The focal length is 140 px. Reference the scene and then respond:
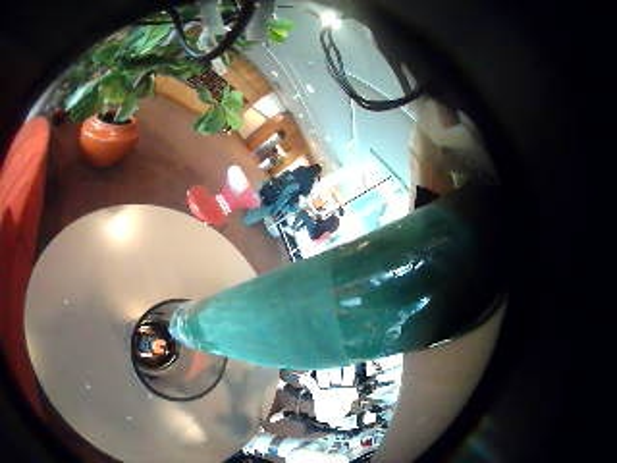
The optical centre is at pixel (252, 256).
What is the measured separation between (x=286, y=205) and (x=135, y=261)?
2606 mm

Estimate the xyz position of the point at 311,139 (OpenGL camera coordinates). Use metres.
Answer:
(2.306, 4.519, -4.328)

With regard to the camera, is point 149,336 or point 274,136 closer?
point 149,336

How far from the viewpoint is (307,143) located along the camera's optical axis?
14.852ft

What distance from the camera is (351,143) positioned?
2.727m

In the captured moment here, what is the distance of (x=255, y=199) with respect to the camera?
1.278m

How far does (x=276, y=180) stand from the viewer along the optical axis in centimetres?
221.8

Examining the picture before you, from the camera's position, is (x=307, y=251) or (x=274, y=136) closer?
(x=307, y=251)

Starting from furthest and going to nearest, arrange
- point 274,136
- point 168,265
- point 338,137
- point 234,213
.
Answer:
1. point 274,136
2. point 338,137
3. point 234,213
4. point 168,265

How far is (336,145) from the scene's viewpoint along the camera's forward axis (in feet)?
11.178

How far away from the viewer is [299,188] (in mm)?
2186

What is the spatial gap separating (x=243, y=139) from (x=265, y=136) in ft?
3.155

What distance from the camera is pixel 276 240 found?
11.013ft

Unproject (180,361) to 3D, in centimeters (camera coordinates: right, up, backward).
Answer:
(-13.6, -20.0, -21.8)

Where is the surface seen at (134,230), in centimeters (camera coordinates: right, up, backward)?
(-35.6, 8.0, -35.8)

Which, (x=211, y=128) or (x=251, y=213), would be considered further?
(x=251, y=213)

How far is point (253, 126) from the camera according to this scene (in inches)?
186.50

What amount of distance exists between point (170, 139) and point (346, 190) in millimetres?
5197

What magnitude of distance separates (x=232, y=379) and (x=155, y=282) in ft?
1.257

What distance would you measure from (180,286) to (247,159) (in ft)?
18.702

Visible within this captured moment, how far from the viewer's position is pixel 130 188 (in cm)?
104.1

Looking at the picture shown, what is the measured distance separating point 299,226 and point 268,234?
2.311 feet

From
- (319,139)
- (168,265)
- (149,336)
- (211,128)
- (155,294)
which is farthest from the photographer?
(319,139)
